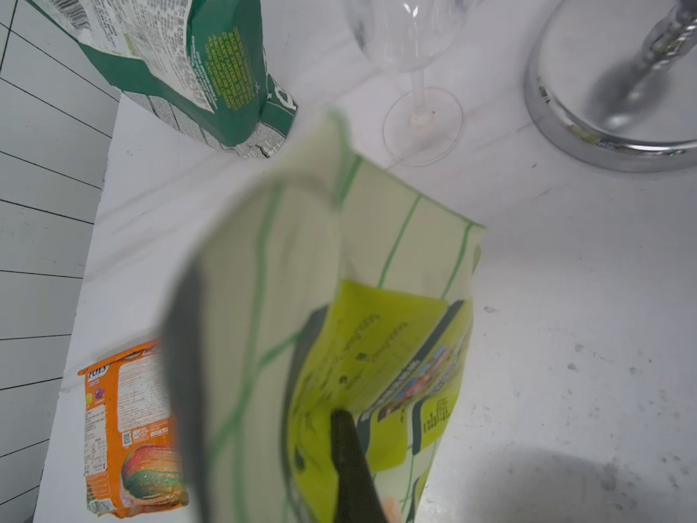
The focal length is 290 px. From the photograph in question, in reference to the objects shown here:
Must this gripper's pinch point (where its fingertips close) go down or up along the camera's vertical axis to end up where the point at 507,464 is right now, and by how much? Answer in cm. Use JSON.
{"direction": "down", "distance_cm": 8.2}

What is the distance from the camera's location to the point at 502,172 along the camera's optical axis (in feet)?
0.802

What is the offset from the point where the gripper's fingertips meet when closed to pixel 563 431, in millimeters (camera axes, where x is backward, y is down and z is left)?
(-112, 56, -150)

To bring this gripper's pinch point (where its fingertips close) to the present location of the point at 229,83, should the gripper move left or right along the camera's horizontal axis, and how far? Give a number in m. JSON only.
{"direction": "left", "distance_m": 0.088}

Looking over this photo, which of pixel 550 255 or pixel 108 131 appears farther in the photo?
pixel 108 131

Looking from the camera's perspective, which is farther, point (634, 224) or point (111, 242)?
point (111, 242)

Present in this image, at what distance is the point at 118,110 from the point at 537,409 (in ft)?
1.935

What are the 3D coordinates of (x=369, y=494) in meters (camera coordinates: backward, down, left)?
(-0.063, 0.046, -0.004)

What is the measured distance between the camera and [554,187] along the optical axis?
23.3 centimetres

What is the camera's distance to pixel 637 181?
0.220 meters

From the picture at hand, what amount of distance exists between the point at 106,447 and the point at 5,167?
31.5 centimetres

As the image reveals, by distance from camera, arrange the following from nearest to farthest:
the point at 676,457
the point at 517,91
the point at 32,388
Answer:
1. the point at 676,457
2. the point at 517,91
3. the point at 32,388

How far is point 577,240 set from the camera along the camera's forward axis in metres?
0.223

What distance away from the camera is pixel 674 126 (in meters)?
0.205

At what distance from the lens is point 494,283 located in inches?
9.17

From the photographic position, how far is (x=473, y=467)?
0.217 meters

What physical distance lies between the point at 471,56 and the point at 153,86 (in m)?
0.296

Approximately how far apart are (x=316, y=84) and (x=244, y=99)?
9.9 centimetres

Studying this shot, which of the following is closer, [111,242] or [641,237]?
[641,237]

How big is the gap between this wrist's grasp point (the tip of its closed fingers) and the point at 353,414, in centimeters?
0.8

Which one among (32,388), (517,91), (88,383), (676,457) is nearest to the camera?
(676,457)

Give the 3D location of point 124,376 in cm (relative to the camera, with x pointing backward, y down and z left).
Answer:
(-29.2, 11.3, 23.5)

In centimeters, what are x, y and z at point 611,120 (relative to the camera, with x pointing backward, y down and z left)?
(-21.4, -9.1, -18.1)

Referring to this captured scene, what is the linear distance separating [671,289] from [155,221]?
18.72 inches

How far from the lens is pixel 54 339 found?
1.202ft

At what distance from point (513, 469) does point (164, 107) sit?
42.4 cm

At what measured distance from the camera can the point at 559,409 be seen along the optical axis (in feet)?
0.687
